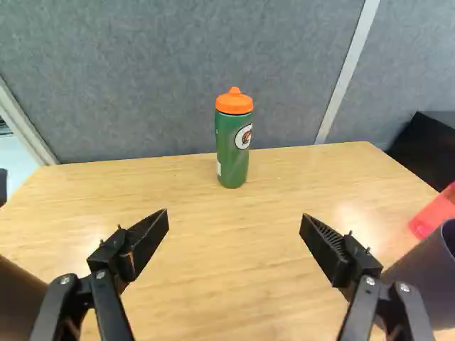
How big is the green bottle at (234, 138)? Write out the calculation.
Physical size ~ 21.8 cm
Opposite edges: (234, 87), (234, 187)
Apparent size = 187 - 87 = 100 px
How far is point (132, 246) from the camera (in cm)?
12.2
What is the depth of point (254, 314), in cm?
23.2
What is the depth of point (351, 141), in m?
0.649
